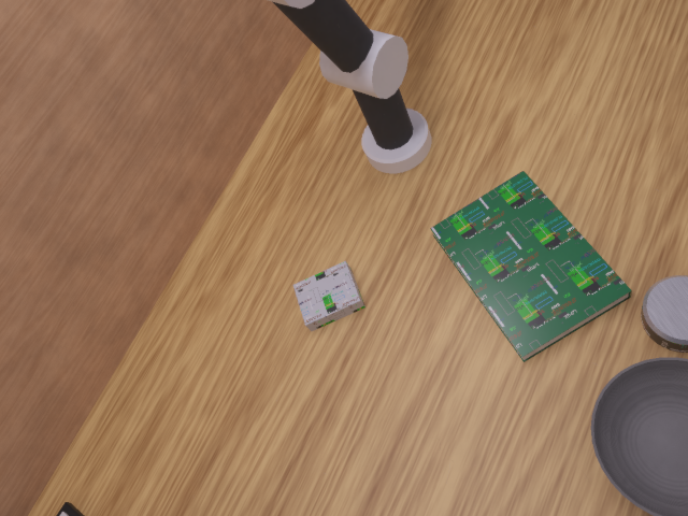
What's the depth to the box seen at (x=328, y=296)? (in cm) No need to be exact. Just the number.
87
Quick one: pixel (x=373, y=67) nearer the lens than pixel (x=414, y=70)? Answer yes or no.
Yes.
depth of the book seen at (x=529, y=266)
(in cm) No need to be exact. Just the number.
80
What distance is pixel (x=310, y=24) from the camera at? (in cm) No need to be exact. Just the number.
69
